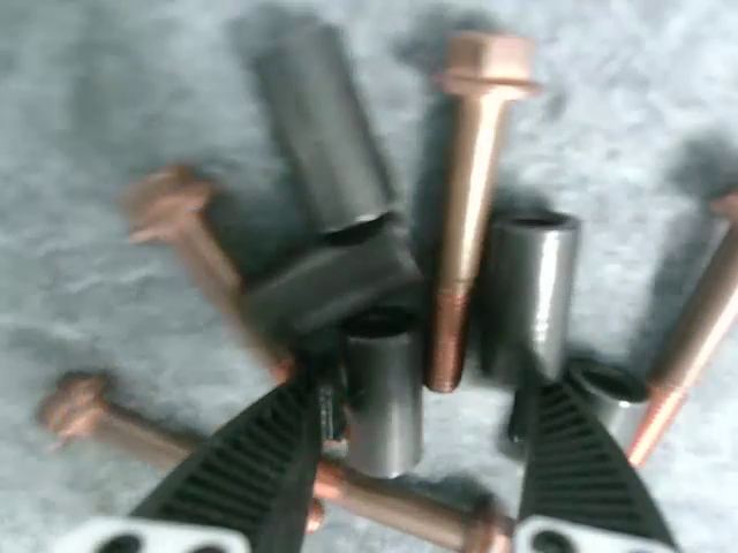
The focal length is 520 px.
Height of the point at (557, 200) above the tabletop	0.0 cm
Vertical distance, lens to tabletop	10.4 cm
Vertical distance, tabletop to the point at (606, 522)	4.4 cm
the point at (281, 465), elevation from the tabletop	3.2 cm
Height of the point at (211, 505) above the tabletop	4.3 cm
